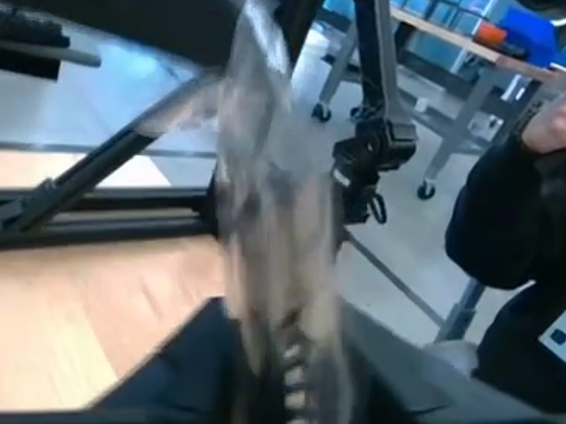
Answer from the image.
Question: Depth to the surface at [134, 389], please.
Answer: Approximately 6.2 centimeters.

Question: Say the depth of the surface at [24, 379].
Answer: Maybe 32.1 centimeters.

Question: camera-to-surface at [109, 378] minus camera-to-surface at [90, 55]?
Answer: About -37.4 centimeters.

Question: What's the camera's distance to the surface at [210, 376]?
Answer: 6.7 centimeters, roughly.

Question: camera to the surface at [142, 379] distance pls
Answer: Around 6.5 centimeters.

